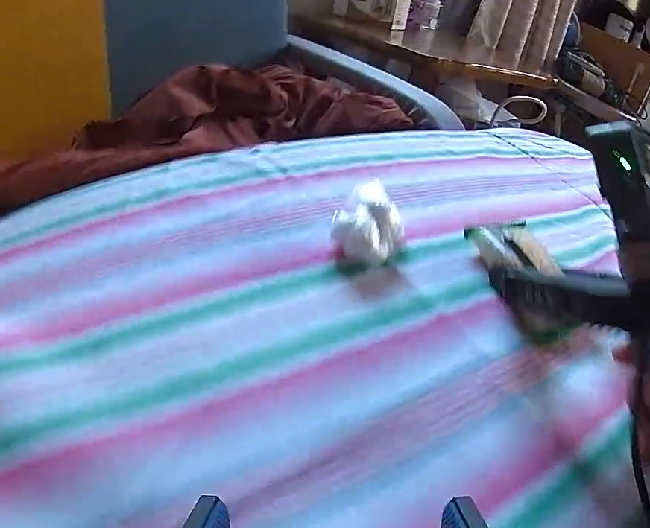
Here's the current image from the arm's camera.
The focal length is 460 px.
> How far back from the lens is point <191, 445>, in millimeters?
176
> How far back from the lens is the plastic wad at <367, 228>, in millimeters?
287
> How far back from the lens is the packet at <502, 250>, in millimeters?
306
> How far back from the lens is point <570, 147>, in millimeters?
636
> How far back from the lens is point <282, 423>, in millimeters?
192
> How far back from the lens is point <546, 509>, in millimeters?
169
